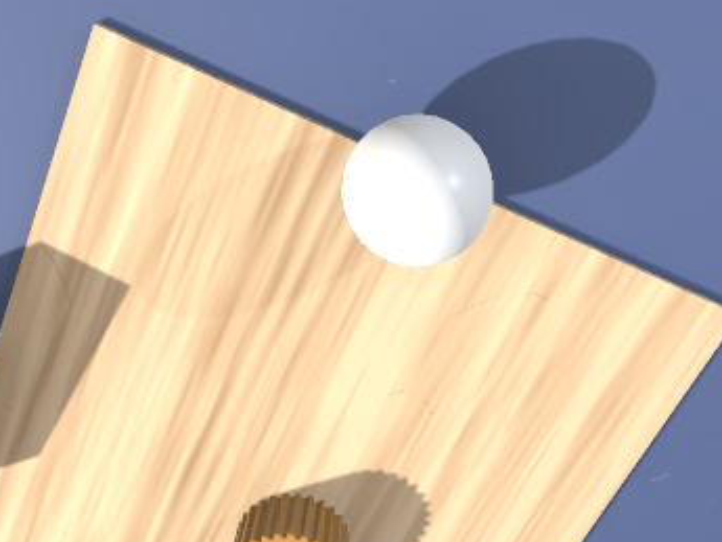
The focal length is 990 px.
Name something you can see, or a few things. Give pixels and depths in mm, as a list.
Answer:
- ball [417, 189]: 262 mm

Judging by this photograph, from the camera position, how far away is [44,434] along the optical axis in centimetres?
35.4

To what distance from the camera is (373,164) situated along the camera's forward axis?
267mm

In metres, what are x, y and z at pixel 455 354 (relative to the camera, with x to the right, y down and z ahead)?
(0.032, 0.028, 0.331)

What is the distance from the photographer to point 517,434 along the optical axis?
1.127ft

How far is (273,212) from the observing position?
31.3 centimetres

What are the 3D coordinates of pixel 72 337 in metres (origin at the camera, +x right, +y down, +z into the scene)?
(-0.094, 0.022, 0.337)

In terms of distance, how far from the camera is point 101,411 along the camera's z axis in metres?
0.35

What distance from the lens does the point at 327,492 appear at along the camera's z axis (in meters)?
0.36

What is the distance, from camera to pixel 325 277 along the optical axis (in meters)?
0.32

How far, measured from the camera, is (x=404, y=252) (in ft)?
0.89
